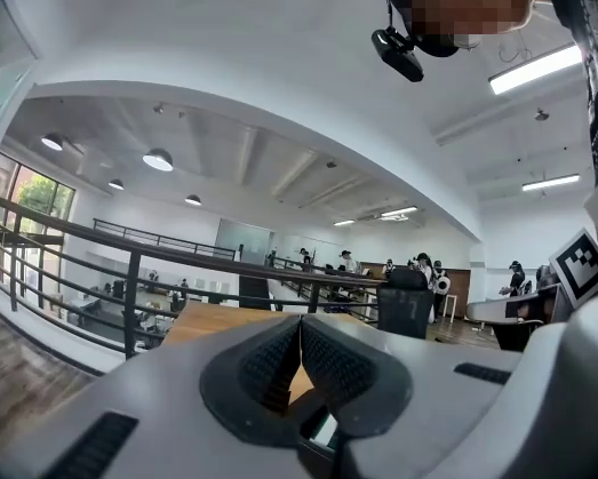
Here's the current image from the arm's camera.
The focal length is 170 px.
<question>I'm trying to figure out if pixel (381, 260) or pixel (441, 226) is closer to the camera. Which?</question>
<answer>pixel (441, 226)</answer>
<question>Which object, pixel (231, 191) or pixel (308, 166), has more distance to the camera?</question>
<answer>pixel (231, 191)</answer>
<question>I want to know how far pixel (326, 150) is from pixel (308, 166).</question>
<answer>approximately 2.99 meters</answer>
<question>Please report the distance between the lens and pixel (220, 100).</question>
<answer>approximately 1.02 meters</answer>
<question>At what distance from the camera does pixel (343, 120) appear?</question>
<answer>approximately 1.46 meters</answer>
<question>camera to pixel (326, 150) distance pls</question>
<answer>approximately 1.51 meters</answer>
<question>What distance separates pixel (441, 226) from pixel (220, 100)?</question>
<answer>approximately 5.95 meters</answer>
